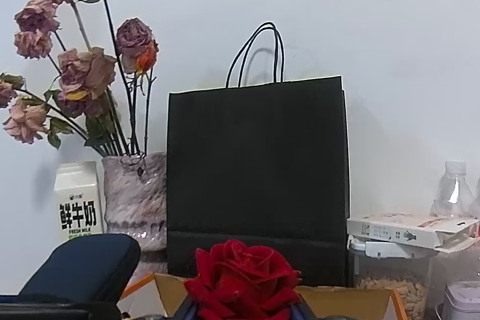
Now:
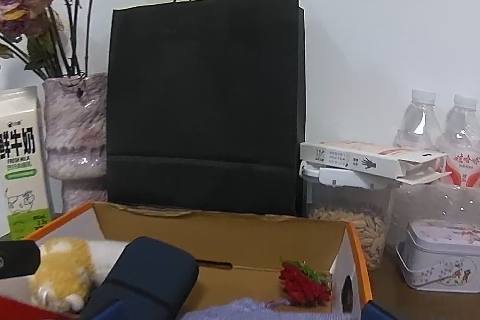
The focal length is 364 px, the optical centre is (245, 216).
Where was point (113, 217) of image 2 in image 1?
[173, 288]
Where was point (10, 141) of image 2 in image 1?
[72, 213]
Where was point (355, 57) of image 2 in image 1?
[392, 133]
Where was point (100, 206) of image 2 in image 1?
[162, 278]
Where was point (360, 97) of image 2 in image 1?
[398, 171]
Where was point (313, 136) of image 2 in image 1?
[358, 210]
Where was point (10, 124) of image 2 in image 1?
[72, 197]
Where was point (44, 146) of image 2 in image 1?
[104, 219]
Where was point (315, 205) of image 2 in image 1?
[362, 275]
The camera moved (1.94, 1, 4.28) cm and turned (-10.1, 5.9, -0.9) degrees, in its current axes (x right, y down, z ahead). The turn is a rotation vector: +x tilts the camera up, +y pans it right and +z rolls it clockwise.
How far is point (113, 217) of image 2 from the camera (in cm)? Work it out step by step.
In image 1: (173, 288)
Lens distortion: too large to triangulate
Depth ≈ 45.2 cm
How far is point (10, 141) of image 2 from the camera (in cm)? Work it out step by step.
In image 1: (72, 213)
Lens distortion: too large to triangulate
Depth ≈ 44.3 cm
